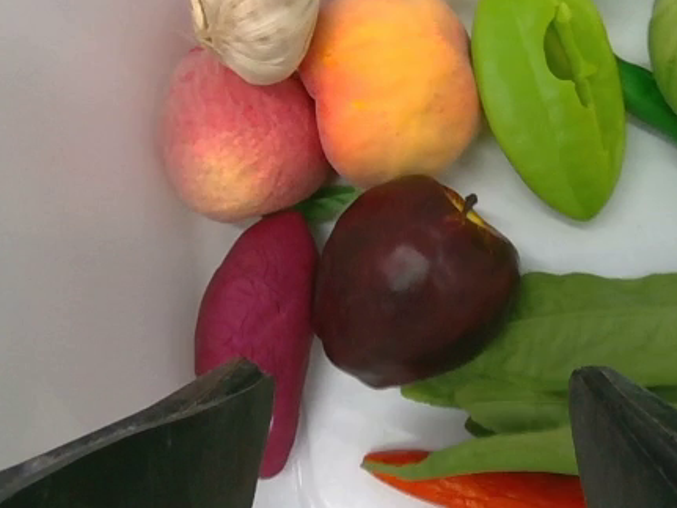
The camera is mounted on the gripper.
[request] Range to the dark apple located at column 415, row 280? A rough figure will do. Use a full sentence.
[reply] From the viewpoint of this photo, the dark apple located at column 415, row 280 is 24 centimeters away.
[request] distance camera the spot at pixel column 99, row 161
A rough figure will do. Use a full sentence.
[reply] The distance from the camera to the spot at pixel column 99, row 161 comes out to 25 centimeters.
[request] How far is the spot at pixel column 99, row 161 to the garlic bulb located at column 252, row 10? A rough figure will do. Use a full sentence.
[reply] From the spot at pixel column 99, row 161 to the garlic bulb located at column 252, row 10 it is 8 centimeters.
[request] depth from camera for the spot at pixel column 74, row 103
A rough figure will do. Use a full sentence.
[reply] From the lens, the spot at pixel column 74, row 103 is about 24 centimeters away.
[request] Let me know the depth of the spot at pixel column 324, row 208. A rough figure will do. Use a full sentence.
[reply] The spot at pixel column 324, row 208 lies at roughly 31 centimeters from the camera.
